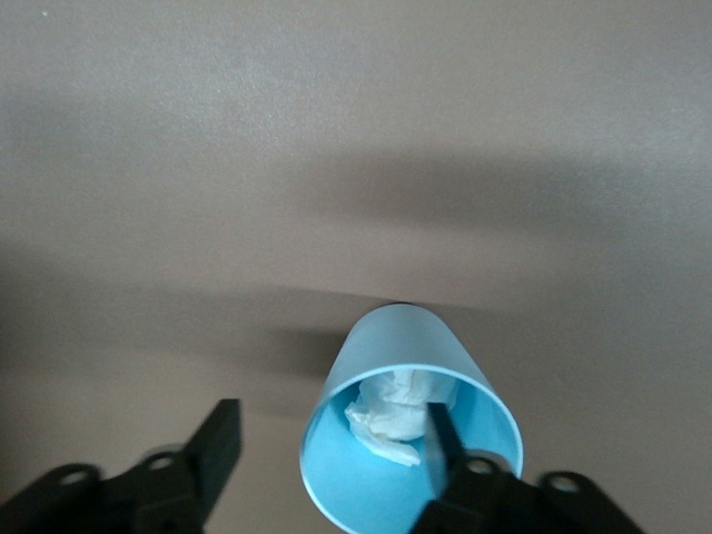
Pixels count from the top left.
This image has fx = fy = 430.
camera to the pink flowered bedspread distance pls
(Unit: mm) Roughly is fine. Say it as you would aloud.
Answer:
Pink flowered bedspread not found.
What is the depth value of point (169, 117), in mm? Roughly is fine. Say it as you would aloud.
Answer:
One hundred ninety-seven millimetres.
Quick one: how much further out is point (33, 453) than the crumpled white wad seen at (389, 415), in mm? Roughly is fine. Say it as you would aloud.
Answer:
Seventy-one millimetres.
